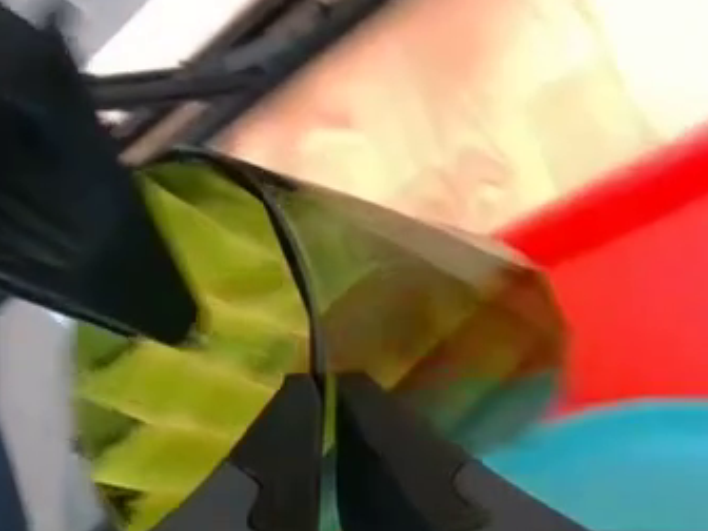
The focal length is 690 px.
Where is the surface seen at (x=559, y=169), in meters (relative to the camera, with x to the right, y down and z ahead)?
(0.099, -0.047, 0.354)

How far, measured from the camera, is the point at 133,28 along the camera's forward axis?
0.603 metres

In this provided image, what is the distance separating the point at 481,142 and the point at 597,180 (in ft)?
0.252

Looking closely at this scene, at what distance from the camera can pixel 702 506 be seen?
10.81 inches

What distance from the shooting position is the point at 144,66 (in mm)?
573

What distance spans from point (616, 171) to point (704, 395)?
0.329 feet

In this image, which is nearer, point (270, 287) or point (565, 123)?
point (270, 287)

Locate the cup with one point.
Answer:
[418,323]

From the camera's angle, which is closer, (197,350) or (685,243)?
(197,350)

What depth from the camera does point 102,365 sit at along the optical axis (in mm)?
151

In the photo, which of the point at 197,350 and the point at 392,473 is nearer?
the point at 392,473

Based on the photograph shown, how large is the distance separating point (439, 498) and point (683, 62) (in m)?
0.324

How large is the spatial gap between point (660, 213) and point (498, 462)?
0.434ft

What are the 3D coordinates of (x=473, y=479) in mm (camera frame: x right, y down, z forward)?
(12, 22, 70)

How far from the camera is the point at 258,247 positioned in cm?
16.0

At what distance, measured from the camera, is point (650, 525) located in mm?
283

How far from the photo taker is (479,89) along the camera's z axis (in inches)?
15.45

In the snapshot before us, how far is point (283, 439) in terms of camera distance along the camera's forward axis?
0.254ft
